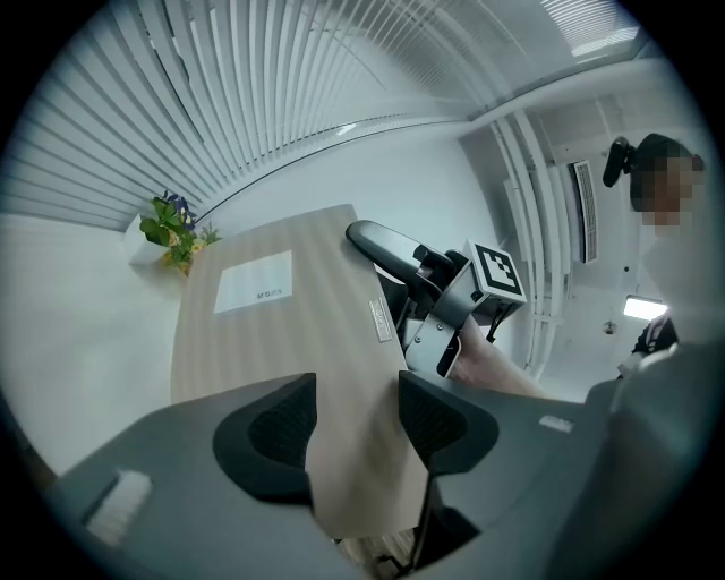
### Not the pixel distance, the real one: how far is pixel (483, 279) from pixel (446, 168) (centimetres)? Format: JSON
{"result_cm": 138.0}

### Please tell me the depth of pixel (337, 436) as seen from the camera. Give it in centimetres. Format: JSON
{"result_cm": 9.0}

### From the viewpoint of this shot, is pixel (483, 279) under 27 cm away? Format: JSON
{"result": true}

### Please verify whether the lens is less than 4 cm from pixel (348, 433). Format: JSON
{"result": false}

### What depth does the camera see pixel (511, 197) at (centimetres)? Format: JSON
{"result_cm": 121.7}

